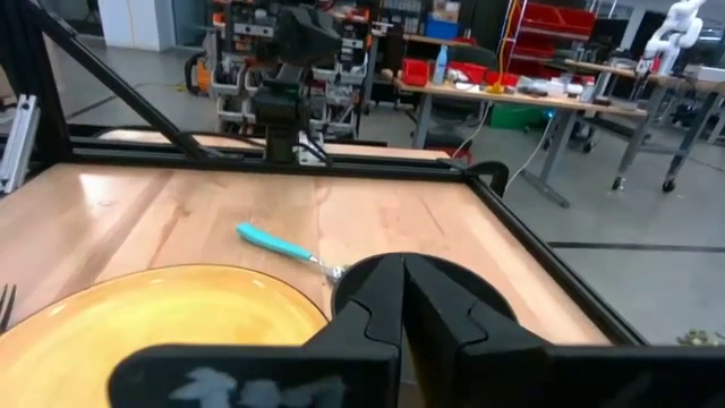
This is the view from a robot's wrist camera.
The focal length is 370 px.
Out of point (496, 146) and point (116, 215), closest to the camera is point (116, 215).
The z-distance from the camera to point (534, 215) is 2.51 meters.
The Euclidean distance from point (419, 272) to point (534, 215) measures 2.68 meters.
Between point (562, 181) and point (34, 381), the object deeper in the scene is point (562, 181).
